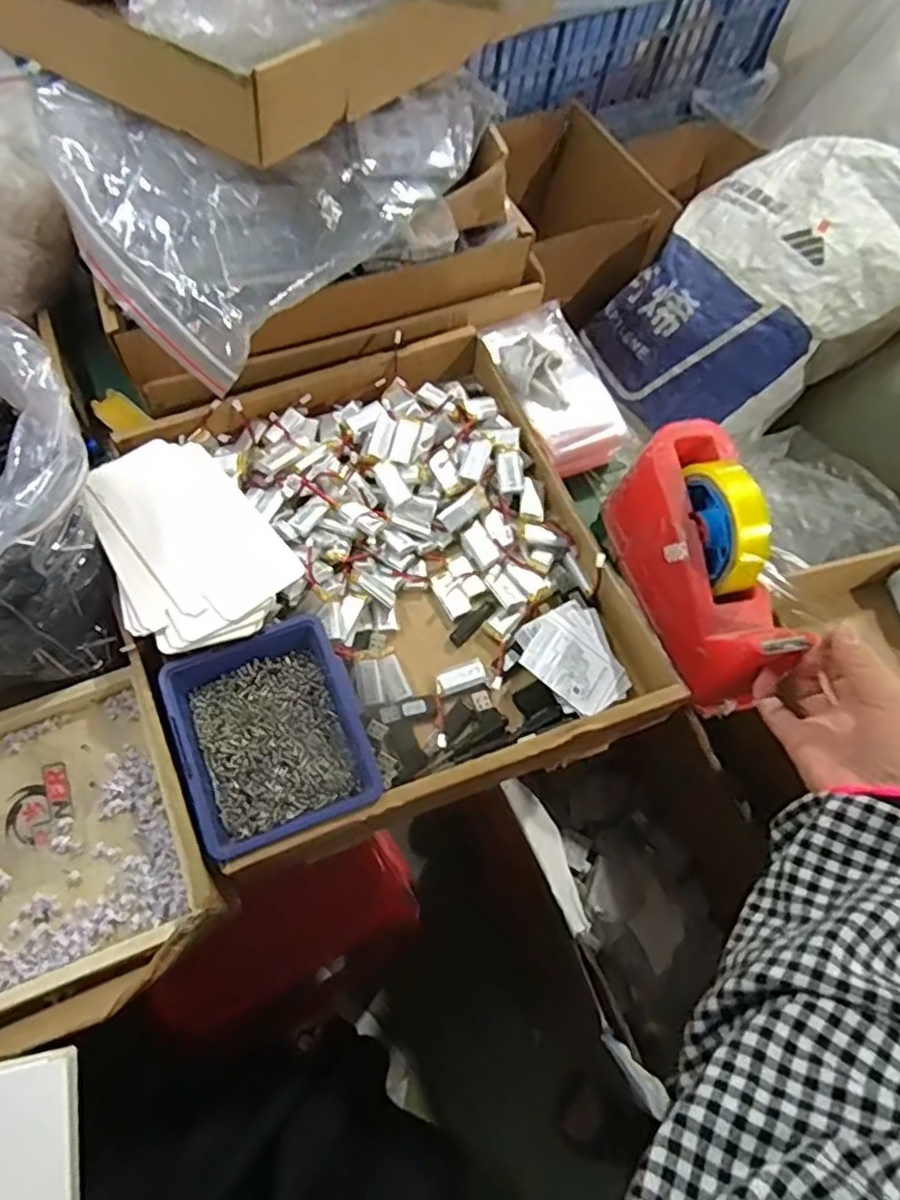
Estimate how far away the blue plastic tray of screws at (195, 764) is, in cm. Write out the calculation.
Edges: (234, 642), (301, 833)
Real size ≈ 14.5 cm
Size in pixels = sqrt((301 - 234)^2 + (833 - 642)^2) = 202 px
Focal length ≈ 700 px
Distance from the camera = focal length * real size / size in pixels = 700 * 14.5 / 202 = 50.2 cm
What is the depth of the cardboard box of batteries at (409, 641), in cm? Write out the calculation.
Edges: (220, 867), (641, 730)
Real size ≈ 34.7 cm
Size in pixels = sqrt((641 - 220)^2 + (867 - 730)^2) = 443 px
Distance from the camera = focal length * real size / size in pixels = 700 * 34.7 / 443 = 54.8 cm
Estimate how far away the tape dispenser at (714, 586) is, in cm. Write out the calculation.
Edges: (654, 434), (783, 675)
Real size ≈ 20.3 cm
Size in pixels = sqrt((783 - 654)^2 + (675 - 434)^2) = 273 px
Distance from the camera = focal length * real size / size in pixels = 700 * 20.3 / 273 = 52.1 cm
